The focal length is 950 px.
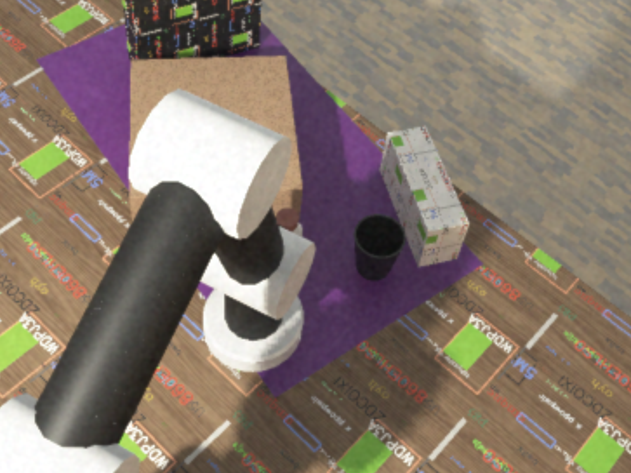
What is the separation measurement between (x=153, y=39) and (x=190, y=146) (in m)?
0.693

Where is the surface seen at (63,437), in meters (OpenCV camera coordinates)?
(-0.195, 0.153, 0.769)

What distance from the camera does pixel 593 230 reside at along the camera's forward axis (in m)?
2.164

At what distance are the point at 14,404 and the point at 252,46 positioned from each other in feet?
2.934

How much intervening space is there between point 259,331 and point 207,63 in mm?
430

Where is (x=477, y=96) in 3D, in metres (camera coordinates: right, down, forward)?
(0.406, -0.352, 2.362)

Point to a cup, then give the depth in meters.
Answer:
[378,242], 1.345 meters

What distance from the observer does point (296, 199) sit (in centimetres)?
131.4

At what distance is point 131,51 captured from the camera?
149.0 cm

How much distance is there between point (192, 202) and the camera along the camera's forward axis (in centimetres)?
80.3

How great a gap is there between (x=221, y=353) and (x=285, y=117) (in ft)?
1.150

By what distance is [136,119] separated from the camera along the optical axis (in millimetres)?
1340

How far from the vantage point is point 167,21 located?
1423 mm

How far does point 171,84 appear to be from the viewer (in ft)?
4.526

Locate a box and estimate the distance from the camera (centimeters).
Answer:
(423, 197), 130.8 centimeters

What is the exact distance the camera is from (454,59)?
2.426m
